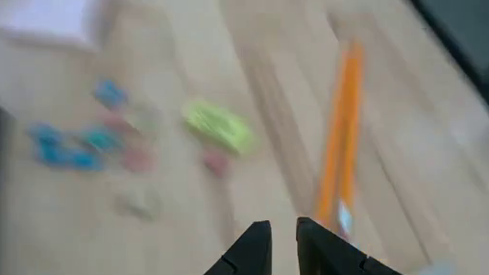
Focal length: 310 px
If I'm the end effector, what's the offset to the yellow eraser at x=209, y=118 from my fingertips, in cm?
Answer:
It's 4.1 cm left, 1.6 cm up and 12.4 cm forward.
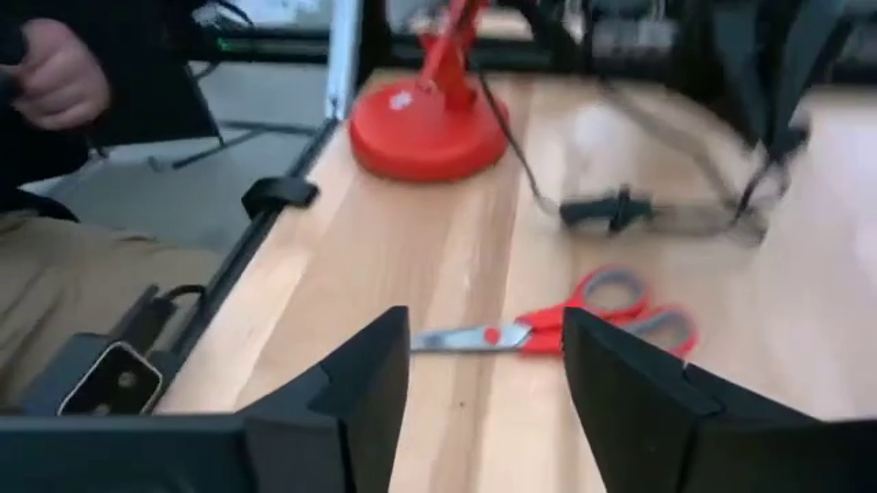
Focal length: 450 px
If I'm the end effector, what's the offset to the scissors at x=530, y=336 from my fingertips, in cm?
Answer:
It's 4.3 cm right, 8.4 cm down and 13.2 cm forward.
